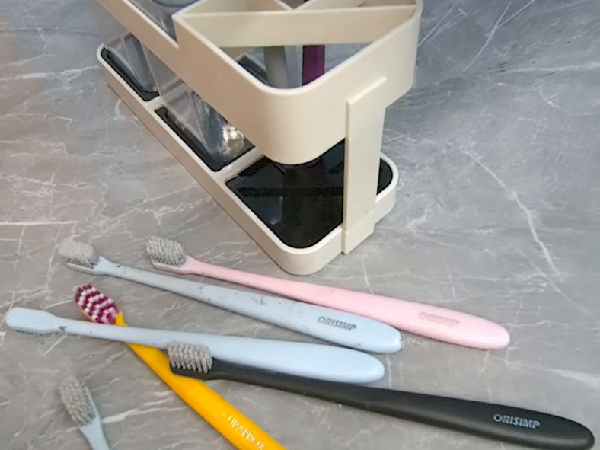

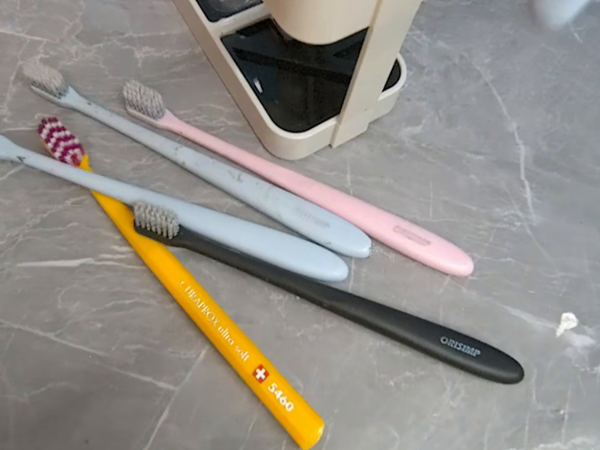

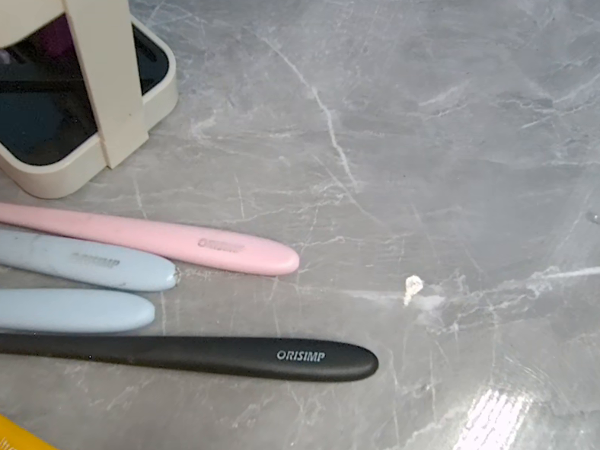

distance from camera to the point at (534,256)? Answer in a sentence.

It's about 24 centimetres away.

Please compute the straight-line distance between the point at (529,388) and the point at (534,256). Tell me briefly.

Somewhere around 6 centimetres.

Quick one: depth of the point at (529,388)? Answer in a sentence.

It's about 21 centimetres away.

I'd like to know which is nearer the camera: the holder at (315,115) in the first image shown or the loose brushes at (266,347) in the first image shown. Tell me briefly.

The holder, I think.

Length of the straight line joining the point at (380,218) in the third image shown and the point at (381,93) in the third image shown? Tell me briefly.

Just about 7 centimetres.

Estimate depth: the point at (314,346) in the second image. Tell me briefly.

Somewhere near 23 centimetres.

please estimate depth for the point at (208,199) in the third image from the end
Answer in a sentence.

It's roughly 30 centimetres from the lens.

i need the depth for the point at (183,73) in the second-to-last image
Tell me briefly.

Roughly 27 centimetres from the viewpoint.

